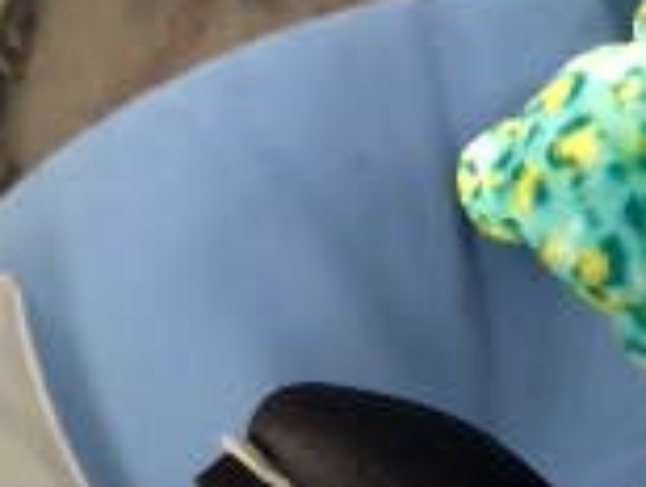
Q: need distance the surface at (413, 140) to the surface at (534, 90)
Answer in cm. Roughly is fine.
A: Roughly 6 cm.
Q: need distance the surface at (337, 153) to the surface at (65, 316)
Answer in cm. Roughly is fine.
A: Roughly 28 cm.
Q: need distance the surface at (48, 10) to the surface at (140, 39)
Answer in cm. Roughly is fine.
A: Roughly 125 cm.
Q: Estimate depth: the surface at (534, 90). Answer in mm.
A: Roughly 122 mm.
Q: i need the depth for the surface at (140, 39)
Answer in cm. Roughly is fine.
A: Roughly 101 cm.
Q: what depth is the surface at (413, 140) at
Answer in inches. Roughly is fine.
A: Roughly 6 in.
